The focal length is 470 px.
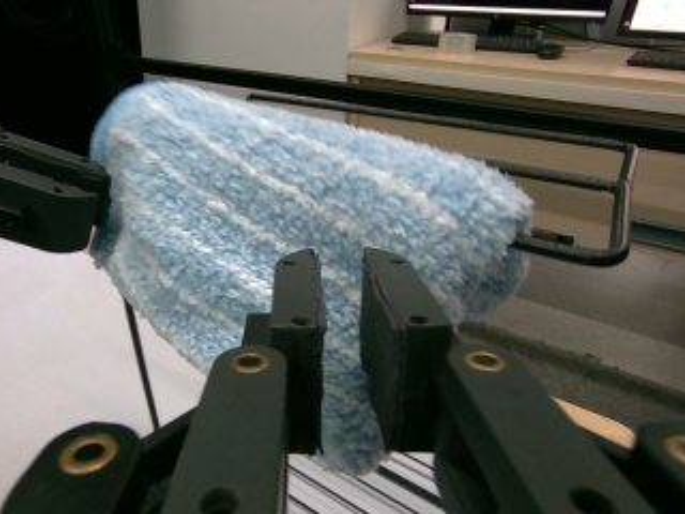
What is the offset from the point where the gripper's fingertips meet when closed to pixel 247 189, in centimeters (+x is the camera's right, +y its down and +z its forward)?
(-3.0, -2.9, 3.9)

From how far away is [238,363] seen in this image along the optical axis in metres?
0.07

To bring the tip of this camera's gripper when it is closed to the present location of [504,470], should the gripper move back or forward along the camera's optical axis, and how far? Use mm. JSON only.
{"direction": "back", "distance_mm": 61}

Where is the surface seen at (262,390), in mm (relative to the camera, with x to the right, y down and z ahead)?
(-11, 18, 61)

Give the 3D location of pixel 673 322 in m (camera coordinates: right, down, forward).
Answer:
(1.030, 0.205, 1.553)

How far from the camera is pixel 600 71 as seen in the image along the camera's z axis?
45.76 inches

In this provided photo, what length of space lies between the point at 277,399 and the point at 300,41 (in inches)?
58.42

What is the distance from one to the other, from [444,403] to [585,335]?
5.206 feet

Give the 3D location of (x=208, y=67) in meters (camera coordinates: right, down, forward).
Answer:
(-0.369, -0.521, 1.245)

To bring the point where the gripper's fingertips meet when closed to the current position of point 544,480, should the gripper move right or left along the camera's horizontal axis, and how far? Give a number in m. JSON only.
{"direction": "right", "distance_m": 0.022}

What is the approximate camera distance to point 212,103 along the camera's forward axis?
0.17 metres

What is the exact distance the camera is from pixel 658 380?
4.345ft

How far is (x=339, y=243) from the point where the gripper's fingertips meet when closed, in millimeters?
32

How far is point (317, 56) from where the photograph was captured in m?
1.38

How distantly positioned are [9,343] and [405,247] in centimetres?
47.7

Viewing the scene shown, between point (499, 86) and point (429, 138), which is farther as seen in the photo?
point (429, 138)

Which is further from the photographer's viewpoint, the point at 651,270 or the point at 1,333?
the point at 651,270

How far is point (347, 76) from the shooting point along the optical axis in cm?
137.1

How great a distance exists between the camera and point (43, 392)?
391 millimetres

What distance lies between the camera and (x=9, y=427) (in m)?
0.36

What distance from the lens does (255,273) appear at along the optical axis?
0.479ft

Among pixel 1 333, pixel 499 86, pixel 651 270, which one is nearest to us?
pixel 1 333

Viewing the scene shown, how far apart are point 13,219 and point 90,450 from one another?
0.12 m

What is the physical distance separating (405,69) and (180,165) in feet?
4.07

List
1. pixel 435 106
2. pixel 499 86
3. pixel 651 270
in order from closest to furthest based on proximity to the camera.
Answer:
1. pixel 435 106
2. pixel 499 86
3. pixel 651 270
